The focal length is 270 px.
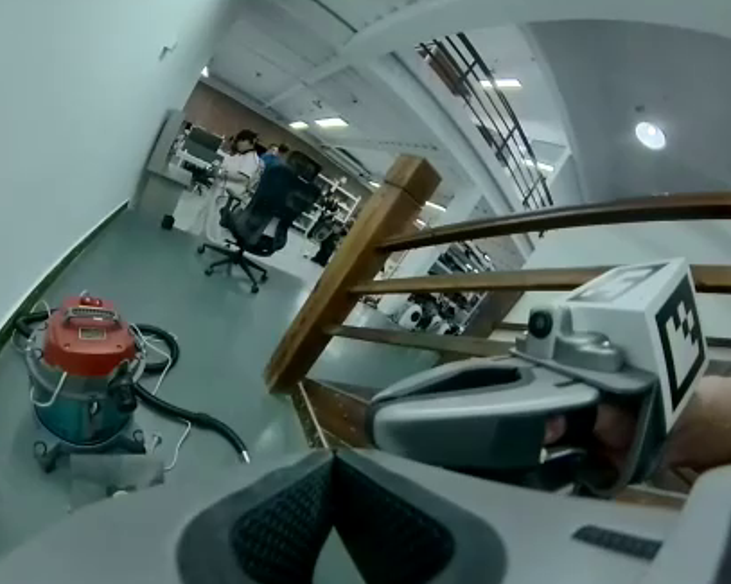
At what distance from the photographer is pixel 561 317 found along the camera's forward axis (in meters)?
0.15

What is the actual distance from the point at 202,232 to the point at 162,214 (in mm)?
500

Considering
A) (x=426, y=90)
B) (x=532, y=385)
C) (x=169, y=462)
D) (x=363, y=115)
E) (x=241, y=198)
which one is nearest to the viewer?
(x=532, y=385)

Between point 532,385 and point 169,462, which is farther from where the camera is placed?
point 169,462

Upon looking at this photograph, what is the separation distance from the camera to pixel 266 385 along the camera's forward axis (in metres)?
1.30

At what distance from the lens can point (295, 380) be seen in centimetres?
130.6

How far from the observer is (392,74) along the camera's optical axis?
2498 mm

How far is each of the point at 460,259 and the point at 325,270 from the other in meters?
3.86

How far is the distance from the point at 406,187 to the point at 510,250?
188.81 inches

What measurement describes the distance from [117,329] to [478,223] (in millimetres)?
1055

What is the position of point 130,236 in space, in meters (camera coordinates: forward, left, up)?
(1.653, 1.812, 0.484)

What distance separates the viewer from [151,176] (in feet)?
6.70

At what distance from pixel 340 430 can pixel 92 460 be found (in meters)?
0.91

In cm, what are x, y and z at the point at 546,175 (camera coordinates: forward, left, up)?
(481.0, -359.9, 232.8)

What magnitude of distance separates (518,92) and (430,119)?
7.351ft

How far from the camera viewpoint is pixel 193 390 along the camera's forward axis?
0.97 m

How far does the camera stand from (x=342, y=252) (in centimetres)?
119.6

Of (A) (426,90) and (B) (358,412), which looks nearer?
(B) (358,412)

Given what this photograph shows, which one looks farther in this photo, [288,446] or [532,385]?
[288,446]

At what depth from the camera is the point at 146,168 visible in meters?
1.98

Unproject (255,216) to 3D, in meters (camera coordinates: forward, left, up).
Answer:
(1.940, 0.821, 0.591)

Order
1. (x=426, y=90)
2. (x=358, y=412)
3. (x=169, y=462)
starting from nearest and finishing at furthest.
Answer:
1. (x=169, y=462)
2. (x=358, y=412)
3. (x=426, y=90)

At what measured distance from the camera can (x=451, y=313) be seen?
5011mm
